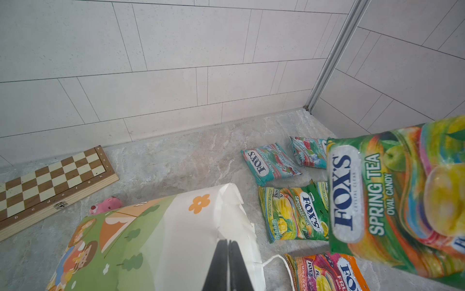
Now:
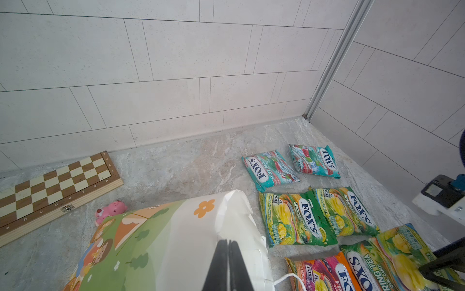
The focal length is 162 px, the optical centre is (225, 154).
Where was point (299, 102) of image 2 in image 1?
[300, 93]
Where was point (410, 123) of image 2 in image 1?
[416, 112]
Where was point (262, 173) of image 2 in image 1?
[262, 166]
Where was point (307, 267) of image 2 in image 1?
[308, 263]
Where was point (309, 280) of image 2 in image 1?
[310, 276]
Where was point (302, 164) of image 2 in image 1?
[303, 156]
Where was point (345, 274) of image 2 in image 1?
[348, 268]
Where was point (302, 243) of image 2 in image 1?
[303, 238]
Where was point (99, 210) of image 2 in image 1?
[93, 207]
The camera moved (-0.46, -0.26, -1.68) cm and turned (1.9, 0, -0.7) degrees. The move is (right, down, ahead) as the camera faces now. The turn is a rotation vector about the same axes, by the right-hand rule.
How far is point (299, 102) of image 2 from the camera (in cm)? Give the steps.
In image 1: (300, 93)
Lens distortion: small
With the camera's turn undone = (300, 93) rotated by (-1.9, 0, 0.7) degrees = (300, 100)
Shift in y = 100 - 102 = -2 px, too small to triangulate
Depth by eye: about 76.5 cm
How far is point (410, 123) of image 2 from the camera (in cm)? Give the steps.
In image 1: (416, 112)
Lens distortion: small
With the camera's turn undone = (416, 112) rotated by (-1.9, 0, 0.7) degrees = (415, 120)
Shift in x = 415 - 410 = 5 px, too small to triangulate
Depth by eye: about 51.4 cm
